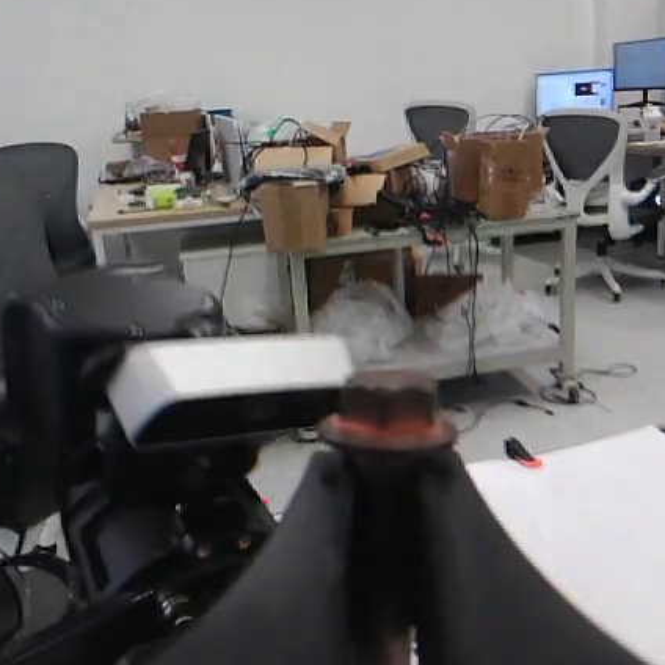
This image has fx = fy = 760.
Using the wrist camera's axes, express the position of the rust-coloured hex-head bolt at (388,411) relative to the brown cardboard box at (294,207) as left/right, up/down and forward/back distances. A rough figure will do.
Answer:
right 25 cm / down 28 cm / back 200 cm
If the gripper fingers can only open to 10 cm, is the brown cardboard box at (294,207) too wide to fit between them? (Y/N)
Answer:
Y
